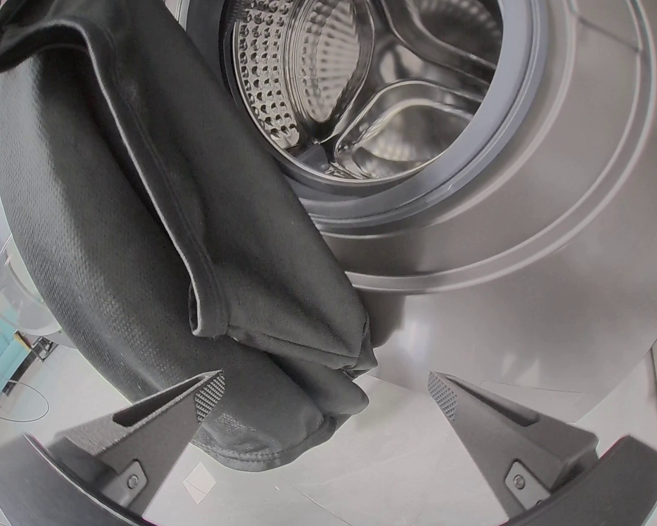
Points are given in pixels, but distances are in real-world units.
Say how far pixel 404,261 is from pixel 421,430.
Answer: 28.0 cm
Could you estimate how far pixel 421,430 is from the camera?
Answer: 26.7 cm
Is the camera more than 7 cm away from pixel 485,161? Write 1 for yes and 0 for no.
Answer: 1
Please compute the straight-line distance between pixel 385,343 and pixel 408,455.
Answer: 18.2 cm
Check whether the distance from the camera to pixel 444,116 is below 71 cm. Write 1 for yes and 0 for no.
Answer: 1
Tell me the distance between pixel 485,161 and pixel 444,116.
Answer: 31.0 cm
